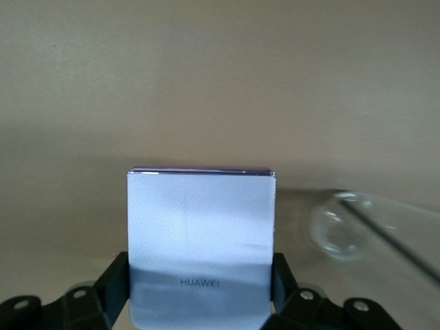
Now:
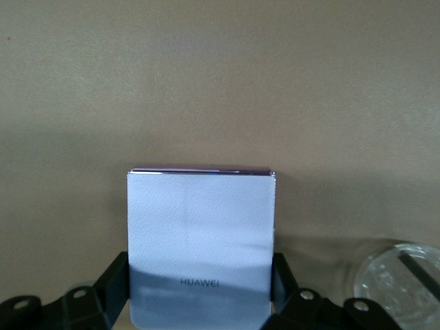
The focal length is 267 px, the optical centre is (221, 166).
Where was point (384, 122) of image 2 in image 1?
[329, 105]
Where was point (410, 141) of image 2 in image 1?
[347, 119]
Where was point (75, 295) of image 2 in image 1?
on the gripper
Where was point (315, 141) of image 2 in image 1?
[281, 120]
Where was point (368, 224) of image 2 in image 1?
[320, 178]
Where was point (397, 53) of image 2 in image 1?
[336, 57]
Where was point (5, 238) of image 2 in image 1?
[53, 198]
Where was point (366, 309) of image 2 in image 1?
on the gripper
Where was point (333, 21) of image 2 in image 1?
[293, 34]
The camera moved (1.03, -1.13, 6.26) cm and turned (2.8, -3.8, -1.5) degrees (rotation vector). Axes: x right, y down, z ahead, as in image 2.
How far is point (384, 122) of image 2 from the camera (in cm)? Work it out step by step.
Match in image 1: (329, 105)
Lens distortion: small
Corrected for the turn = (329, 105) rotated by (-2.8, 3.8, 1.5) degrees = (350, 120)
Shift in x = 350 - 384 = -34 px
Pixels from centre = 350 - 221 = 129 px
Depth = (focal length * move right - pixels from centre * move ahead) / shift = (267 * 1.03 - 129 * 6.26) / (-34) = (275.01 - 807.54) / (-34) = -532.53 / (-34) = 15.7 cm
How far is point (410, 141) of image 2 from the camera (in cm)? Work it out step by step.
Match in image 1: (347, 119)
Lens distortion: small
Corrected for the turn = (347, 119) rotated by (-2.8, 3.8, 1.5) degrees = (369, 135)
Shift in x = 369 - 410 = -41 px
Pixels from centre = 369 - 221 = 148 px
Depth = (focal length * move right - pixels from centre * move ahead) / shift = (267 * 1.03 - 148 * 6.26) / (-41) = (275.01 - 926.48) / (-41) = -651.47 / (-41) = 15.9 cm
